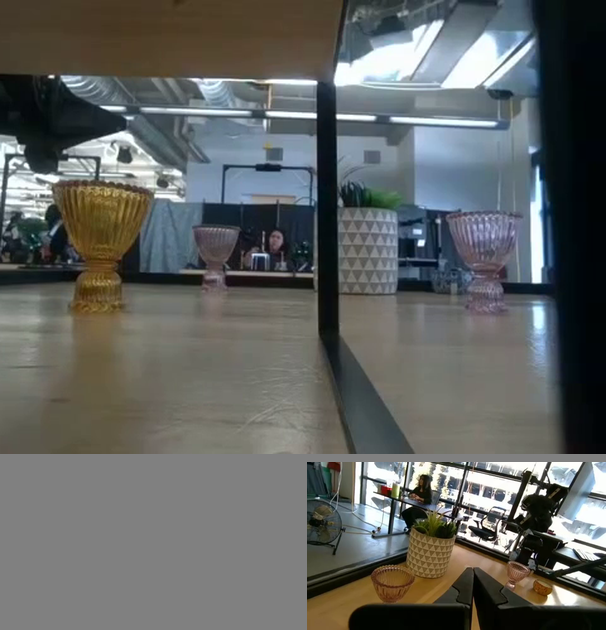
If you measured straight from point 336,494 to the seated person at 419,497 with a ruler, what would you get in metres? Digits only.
2.61
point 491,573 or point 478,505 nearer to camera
point 491,573
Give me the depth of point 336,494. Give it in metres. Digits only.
4.02
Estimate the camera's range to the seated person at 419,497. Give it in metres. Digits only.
3.18
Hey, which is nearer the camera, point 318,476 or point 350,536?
point 350,536
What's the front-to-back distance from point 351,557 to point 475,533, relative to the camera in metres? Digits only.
1.35
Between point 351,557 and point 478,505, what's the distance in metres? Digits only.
2.69
